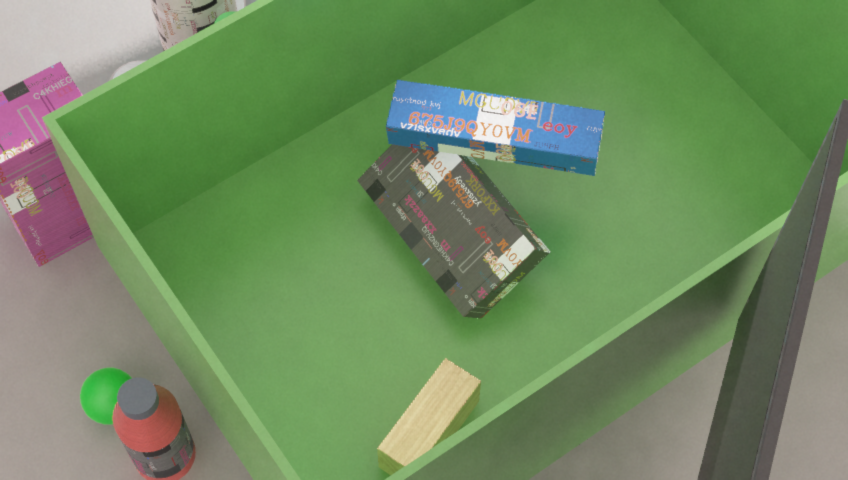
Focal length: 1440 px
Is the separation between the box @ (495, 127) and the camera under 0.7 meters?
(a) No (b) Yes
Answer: a
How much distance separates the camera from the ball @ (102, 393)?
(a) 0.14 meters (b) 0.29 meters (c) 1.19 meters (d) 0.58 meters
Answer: c
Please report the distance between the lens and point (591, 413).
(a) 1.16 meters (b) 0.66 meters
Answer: a
